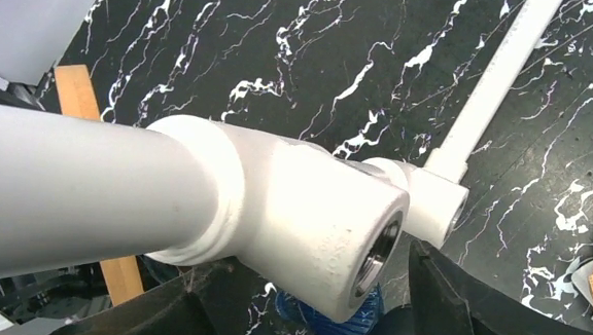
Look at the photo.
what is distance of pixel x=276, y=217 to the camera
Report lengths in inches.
4.0
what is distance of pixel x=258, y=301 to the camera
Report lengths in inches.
18.3
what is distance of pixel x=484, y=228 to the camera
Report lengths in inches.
14.4
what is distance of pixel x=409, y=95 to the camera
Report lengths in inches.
16.0
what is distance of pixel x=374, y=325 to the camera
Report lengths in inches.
15.4
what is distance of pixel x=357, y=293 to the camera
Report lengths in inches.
4.5
